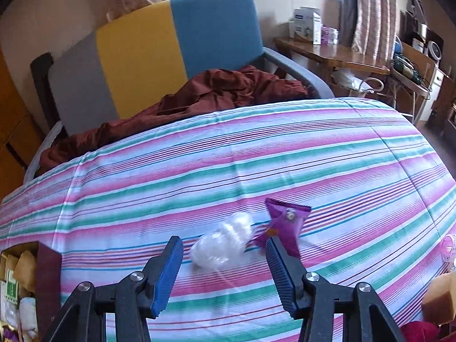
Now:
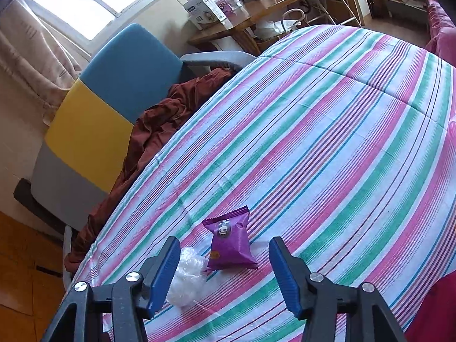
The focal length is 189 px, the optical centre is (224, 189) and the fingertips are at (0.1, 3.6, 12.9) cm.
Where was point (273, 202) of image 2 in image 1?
[324, 216]
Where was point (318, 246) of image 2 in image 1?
[345, 264]
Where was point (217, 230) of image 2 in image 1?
[285, 213]
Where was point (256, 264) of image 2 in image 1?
[300, 256]
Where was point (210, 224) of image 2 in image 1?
[273, 204]
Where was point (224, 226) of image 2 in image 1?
[291, 213]
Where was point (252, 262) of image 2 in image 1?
[297, 253]
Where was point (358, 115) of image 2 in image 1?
[396, 194]
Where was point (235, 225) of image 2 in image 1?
[301, 216]
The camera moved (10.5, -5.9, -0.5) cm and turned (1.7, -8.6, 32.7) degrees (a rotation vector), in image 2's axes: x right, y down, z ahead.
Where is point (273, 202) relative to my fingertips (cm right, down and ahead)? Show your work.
Same point in image 1: (324, 216)
Lens distortion: too large to triangulate
Estimated depth ~ 20.2 cm
Right of the camera ~ 5.5 cm
Down from the camera ~ 1.3 cm
Offset = (right, down, depth) - fingertips = (5.5, 1.3, 20.2) - (0.1, 3.6, 12.9) = (5.4, -2.3, 7.3) cm
Between the fingers? no
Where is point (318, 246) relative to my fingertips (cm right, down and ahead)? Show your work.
Same point in image 1: (345, 264)
Lens distortion: too large to triangulate
Estimated depth ~ 15.4 cm
Right of the camera ~ 8.8 cm
Down from the camera ~ 5.3 cm
Offset = (right, down, depth) - fingertips = (8.8, 5.3, 15.4) - (0.1, 3.6, 12.9) = (8.7, 1.7, 2.5) cm
Between the fingers? no
